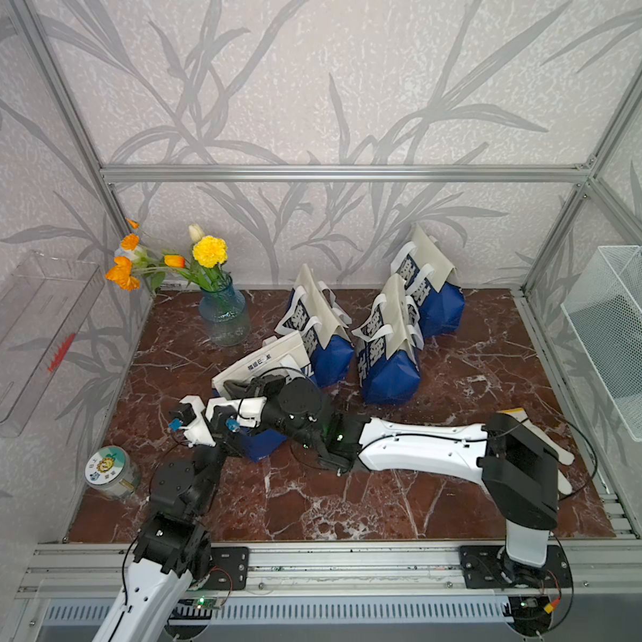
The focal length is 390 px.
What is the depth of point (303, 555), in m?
0.78
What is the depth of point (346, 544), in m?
0.79
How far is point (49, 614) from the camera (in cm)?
70.7
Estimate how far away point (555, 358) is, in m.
1.12
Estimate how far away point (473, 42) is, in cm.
77.6
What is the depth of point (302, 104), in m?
0.86
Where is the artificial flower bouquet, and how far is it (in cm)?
(131, 260), 92.3 cm
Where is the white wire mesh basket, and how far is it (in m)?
(628, 351), 1.071 m
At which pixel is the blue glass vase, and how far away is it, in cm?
(224, 317), 101.0 cm
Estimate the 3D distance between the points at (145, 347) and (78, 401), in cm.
22.2
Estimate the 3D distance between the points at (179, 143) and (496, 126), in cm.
73.6
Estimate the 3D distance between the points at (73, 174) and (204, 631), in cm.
97.1
